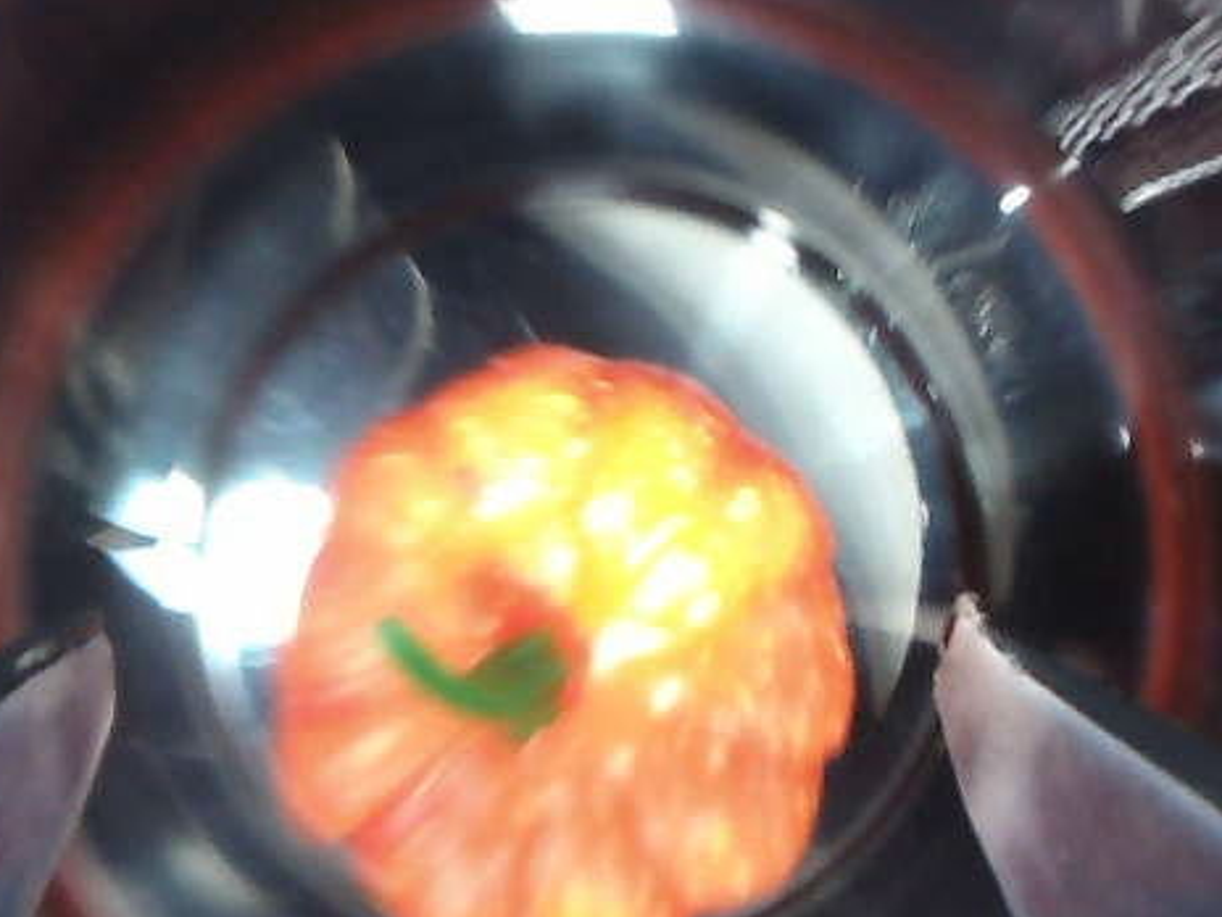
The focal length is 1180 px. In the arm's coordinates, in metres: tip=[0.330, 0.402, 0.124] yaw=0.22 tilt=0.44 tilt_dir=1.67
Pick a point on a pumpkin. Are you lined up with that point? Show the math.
Pumpkin: at (575, 657)
Where the gripper would land: (526, 637)
Error right in the image: about 0.006 m
Error up in the image: about -0.002 m
Image right, in the arm's axes = (cos(yaw), sin(yaw)) = (cos(0.22), sin(0.22)) = (0.976, 0.218)
Image up, in the arm's axes = (-sin(yaw), cos(yaw)) = (-0.218, 0.976)
Move = error right * image right + error up * image up = 0.006 * (0.976, 0.218) + (-0.002) * (-0.218, 0.976) = (0.006, -0.001) m
New position = tip + move = (0.330, 0.402) + (0.006, -0.001) = (0.336, 0.401) m
Distance to move = sqrt(0.006^2 + (-0.001)^2) = 0.006 m
Lined up (within 0.02 m)? 0.006 < 0.02, so yes
